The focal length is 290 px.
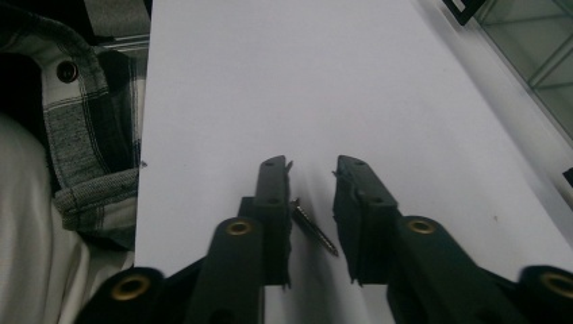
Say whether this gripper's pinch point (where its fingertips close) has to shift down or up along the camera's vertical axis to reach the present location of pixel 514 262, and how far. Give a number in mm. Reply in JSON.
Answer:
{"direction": "down", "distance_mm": 28}

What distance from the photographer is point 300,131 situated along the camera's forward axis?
0.129m

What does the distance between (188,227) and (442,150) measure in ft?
0.352

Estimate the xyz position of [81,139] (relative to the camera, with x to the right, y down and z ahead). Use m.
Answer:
(-0.125, -0.014, 0.178)

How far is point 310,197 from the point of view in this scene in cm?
11.4

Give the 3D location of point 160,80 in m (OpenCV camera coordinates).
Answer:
(-0.063, -0.041, 0.146)

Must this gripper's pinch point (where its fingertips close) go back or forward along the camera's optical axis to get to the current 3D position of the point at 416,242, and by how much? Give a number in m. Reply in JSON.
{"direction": "back", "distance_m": 0.055}

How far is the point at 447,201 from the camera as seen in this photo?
0.112 m

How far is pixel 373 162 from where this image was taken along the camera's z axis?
121 millimetres

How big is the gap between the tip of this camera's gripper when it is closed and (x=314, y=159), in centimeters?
1.2

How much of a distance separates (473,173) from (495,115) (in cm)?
3.5

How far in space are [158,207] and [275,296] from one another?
55 mm

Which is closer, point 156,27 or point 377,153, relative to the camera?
point 377,153

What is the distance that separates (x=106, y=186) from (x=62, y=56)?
0.110 metres

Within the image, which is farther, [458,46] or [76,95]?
[76,95]

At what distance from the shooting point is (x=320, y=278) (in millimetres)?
99

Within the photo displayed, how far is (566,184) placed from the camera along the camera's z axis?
0.377 feet

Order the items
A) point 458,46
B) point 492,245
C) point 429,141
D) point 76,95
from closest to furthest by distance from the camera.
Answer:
point 492,245 < point 429,141 < point 458,46 < point 76,95

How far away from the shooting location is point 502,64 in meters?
0.148

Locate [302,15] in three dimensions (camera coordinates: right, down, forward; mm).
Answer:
(9, -86, 171)

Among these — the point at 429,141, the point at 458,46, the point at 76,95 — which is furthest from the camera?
the point at 76,95

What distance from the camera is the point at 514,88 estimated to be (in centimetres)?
14.0

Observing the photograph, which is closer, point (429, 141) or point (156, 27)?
point (429, 141)

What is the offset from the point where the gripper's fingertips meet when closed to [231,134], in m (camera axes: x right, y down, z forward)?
(-0.033, -0.019, 0.017)

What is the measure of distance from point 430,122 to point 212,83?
4.08 inches

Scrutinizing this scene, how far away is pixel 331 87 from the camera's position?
0.142m

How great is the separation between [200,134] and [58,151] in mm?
108
